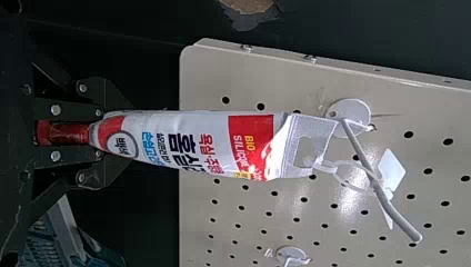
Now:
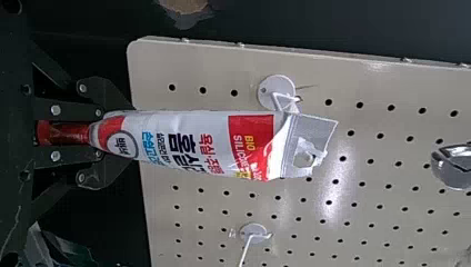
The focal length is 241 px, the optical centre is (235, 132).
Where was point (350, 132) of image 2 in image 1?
[427, 171]
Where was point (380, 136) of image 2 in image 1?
[465, 178]
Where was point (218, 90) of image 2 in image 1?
[278, 108]
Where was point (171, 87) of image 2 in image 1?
[225, 99]
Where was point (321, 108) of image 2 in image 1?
[398, 140]
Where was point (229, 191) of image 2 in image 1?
[271, 213]
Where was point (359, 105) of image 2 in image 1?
[447, 141]
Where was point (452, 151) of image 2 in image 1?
out of view
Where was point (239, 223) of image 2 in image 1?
[277, 244]
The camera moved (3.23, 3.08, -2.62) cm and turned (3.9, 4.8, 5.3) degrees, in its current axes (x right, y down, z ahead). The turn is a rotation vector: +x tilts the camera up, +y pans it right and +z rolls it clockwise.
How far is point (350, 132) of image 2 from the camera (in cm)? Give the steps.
Same point in image 1: (427, 171)
Lens distortion: small
With the camera's turn undone = (427, 171) rotated by (-3.9, -4.8, -5.3) degrees = (401, 169)
Parallax in x = 401 - 350 = 51 px
Pixels from centre = 401 - 235 = 166 px
Depth = (focal length · move right - pixels from centre · move ahead) / parallax = (241 · 3.23 - 166 · (-2.62)) / 51 = (778.43 - (-434.92)) / 51 = 1213.35 / 51 = 23.8 cm
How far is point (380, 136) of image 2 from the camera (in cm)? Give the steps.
Same point in image 1: (465, 178)
Lens distortion: small
With the camera's turn undone = (465, 178) rotated by (-3.9, -4.8, -5.3) degrees = (435, 172)
Parallax in x = 435 - 380 = 55 px
Pixels from centre = 435 - 235 = 200 px
Depth = (focal length · move right - pixels from centre · move ahead) / parallax = (241 · 3.23 - 200 · (-2.62)) / 55 = (778.43 - (-524)) / 55 = 1302.43 / 55 = 23.7 cm
